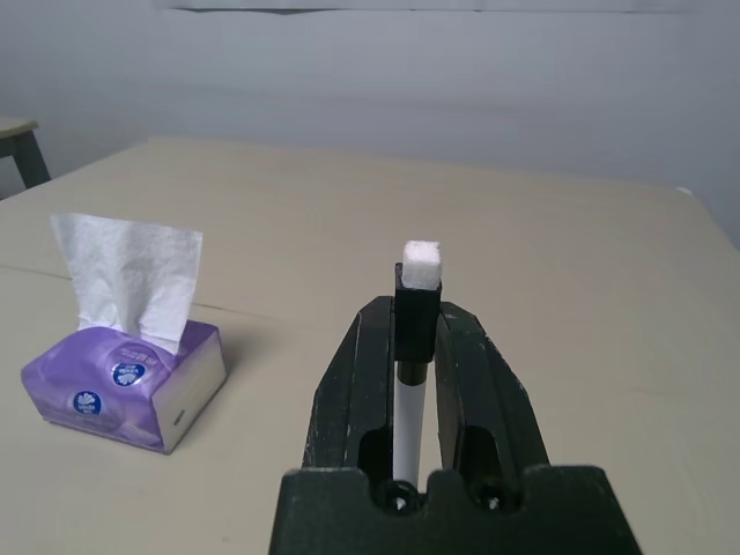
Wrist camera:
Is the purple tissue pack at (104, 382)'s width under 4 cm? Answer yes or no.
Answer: no
